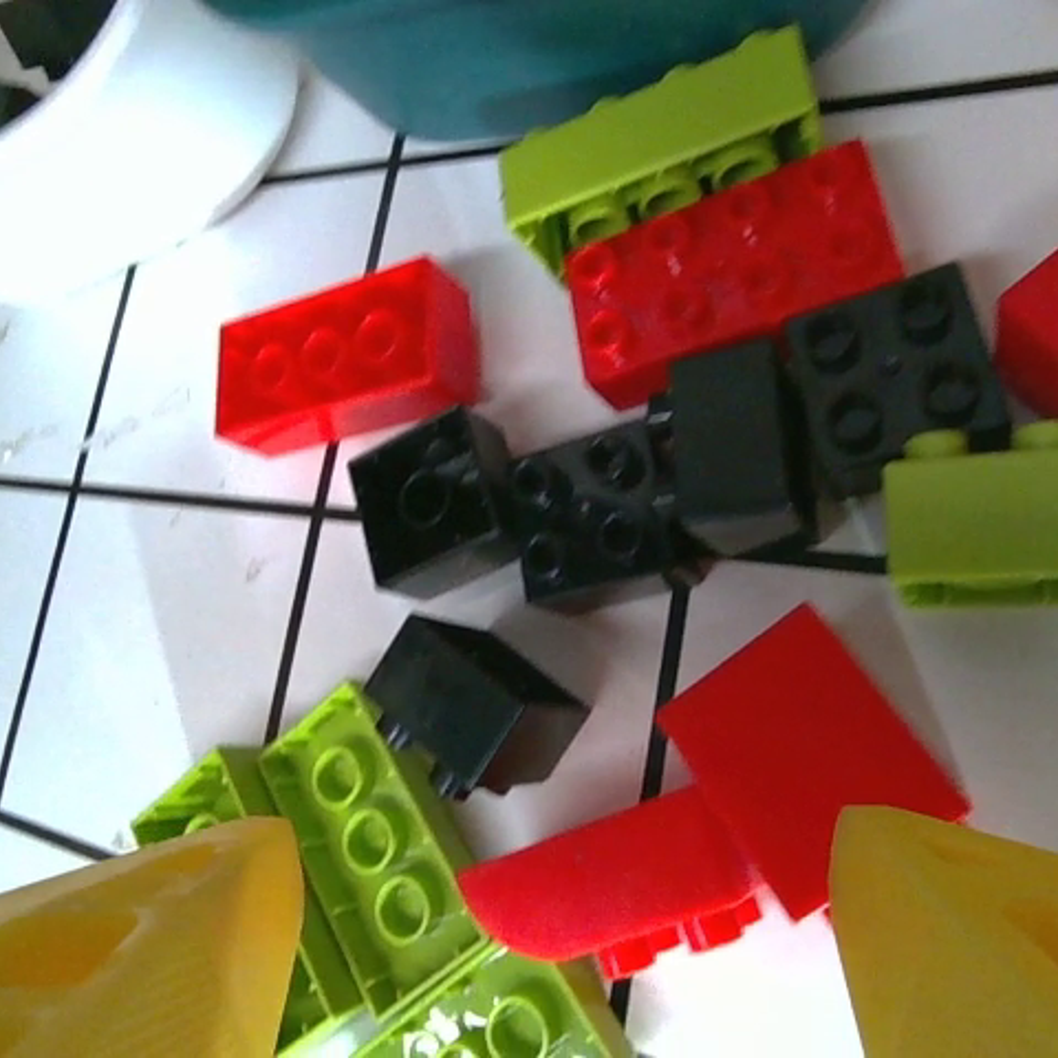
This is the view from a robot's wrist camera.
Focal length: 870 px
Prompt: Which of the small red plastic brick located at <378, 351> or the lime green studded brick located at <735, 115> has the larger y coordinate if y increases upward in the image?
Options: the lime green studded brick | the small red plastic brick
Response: the lime green studded brick

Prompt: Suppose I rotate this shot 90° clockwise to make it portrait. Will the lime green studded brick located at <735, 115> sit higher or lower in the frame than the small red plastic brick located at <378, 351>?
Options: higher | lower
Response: lower

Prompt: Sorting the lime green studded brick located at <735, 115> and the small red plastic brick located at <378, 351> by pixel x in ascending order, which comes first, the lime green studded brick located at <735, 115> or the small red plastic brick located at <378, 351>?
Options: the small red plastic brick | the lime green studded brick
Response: the small red plastic brick

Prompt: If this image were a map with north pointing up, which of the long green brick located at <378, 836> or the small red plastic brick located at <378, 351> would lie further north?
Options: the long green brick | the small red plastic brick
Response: the small red plastic brick

